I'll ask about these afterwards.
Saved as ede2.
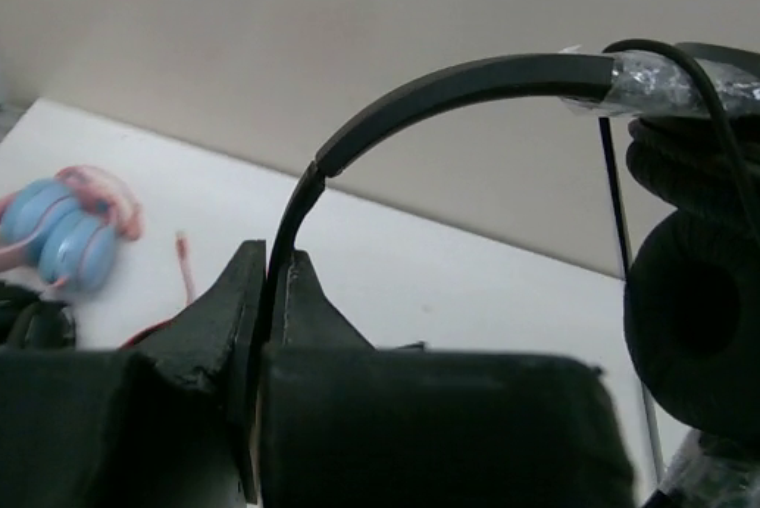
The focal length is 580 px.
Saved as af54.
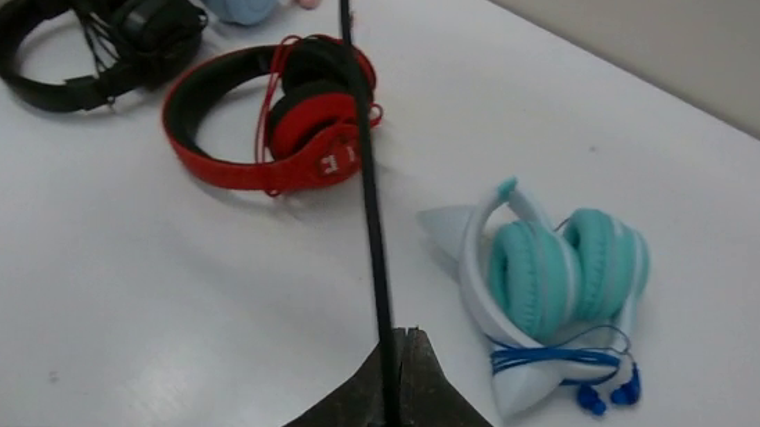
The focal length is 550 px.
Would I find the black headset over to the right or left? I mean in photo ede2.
right
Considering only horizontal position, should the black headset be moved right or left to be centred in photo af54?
right
